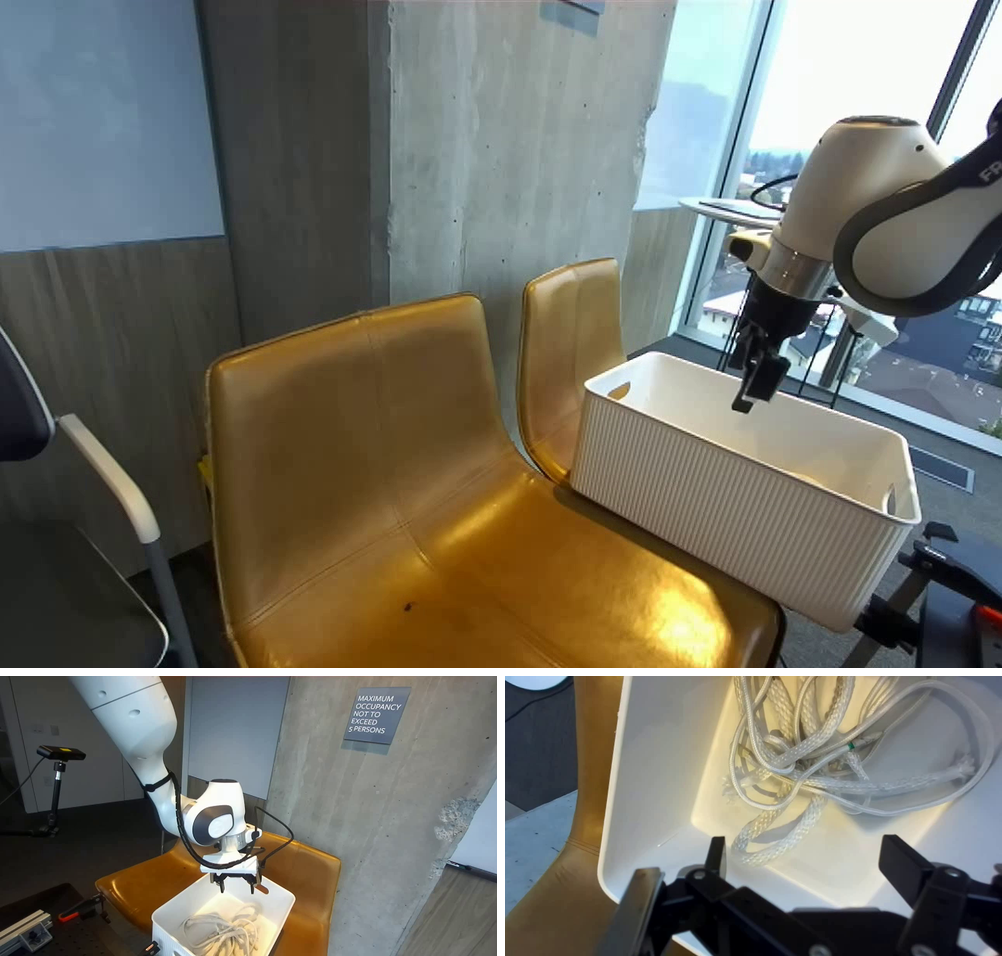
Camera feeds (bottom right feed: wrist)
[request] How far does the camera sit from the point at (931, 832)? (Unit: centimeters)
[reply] 30.2 centimeters
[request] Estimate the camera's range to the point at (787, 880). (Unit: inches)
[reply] 15.0 inches
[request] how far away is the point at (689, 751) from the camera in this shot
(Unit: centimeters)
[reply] 33.2 centimeters
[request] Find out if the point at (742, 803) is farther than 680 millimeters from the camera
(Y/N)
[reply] N
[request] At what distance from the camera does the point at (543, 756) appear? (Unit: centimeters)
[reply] 136.6 centimeters
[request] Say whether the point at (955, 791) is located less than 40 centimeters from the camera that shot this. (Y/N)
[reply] Y
